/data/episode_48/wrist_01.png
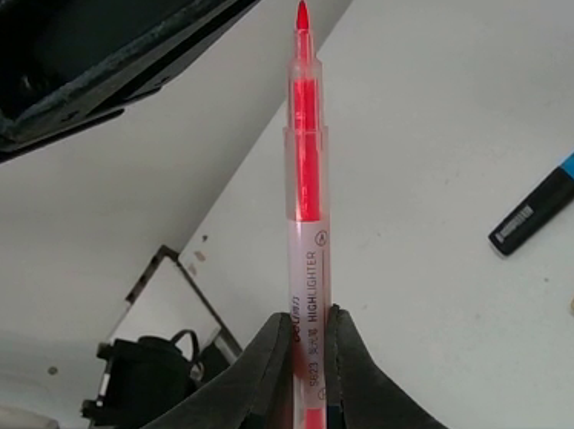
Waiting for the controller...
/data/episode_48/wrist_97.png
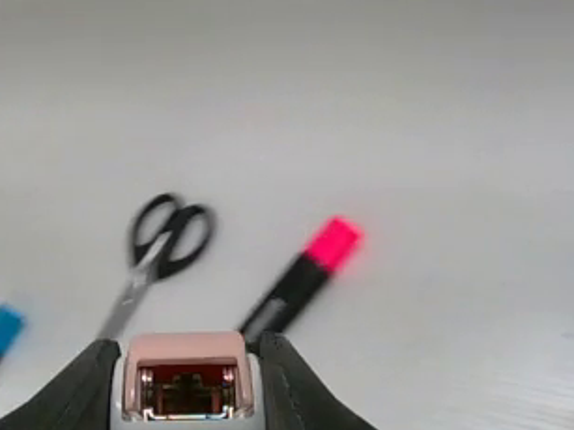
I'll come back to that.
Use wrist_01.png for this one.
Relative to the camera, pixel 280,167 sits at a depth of 71.9 cm.
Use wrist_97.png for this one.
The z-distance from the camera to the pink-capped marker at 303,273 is 46.5 cm.
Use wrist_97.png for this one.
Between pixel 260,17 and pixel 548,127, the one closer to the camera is pixel 548,127.
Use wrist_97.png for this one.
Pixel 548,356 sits 41.4 cm from the camera.
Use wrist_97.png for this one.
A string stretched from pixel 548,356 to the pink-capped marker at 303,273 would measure 14.8 cm.
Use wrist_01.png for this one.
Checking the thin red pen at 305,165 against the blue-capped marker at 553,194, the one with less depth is the thin red pen.
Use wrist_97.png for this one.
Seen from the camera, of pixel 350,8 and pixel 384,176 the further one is pixel 350,8.
